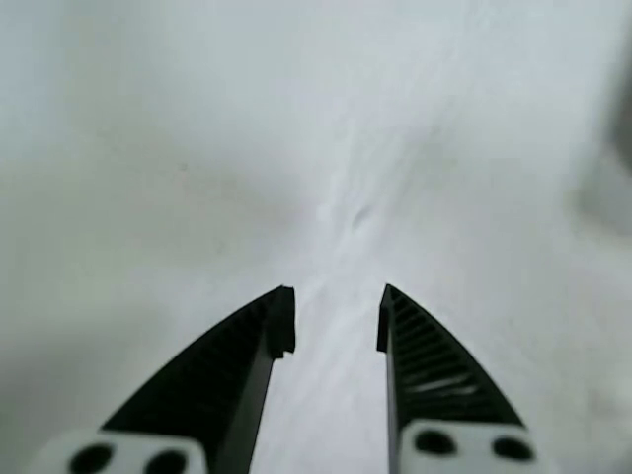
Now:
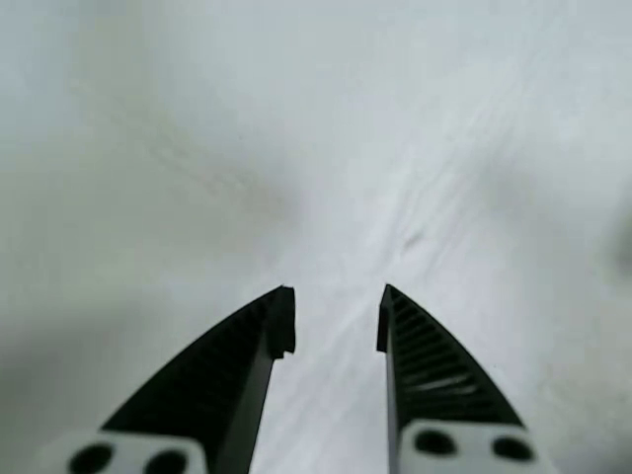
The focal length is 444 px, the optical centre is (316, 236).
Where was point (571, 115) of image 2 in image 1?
[513, 73]
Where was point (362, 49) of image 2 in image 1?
[293, 26]
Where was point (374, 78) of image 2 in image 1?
[308, 54]
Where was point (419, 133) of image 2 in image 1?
[358, 107]
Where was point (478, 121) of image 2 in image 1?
[418, 89]
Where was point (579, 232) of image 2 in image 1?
[528, 192]
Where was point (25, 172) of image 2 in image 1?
out of view
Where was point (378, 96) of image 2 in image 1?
[313, 72]
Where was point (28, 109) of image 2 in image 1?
out of view
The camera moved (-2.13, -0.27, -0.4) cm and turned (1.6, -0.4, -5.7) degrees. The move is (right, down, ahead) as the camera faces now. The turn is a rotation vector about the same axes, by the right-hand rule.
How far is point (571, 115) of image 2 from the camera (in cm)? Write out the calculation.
In image 1: (513, 73)
Lens distortion: small
With the camera's turn undone = (513, 73) rotated by (-1.6, 0.4, 5.7) degrees = (529, 107)
Shift in x = 529 - 571 = -42 px
Pixels from centre = 529 - 316 = 213 px
Depth = (focal length * move right - pixels from centre * move ahead) / shift = (444 * (-2.13) - 213 * (-0.4)) / (-42) = (-945.72 - (-85.2)) / (-42) = -860.52 / (-42) = 20.5 cm
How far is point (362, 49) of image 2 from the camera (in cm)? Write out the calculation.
In image 1: (293, 26)
Lens distortion: small
With the camera's turn undone = (293, 26) rotated by (-1.6, 0.4, 5.7) degrees = (316, 40)
Shift in x = 316 - 362 = -46 px
Pixels from centre = 316 - 316 = 0 px
Depth = (focal length * move right - pixels from centre * move ahead) / shift = (444 * (-2.13) - 0 * (-0.4)) / (-46) = (-945.72 - 0) / (-46) = -945.72 / (-46) = 20.6 cm
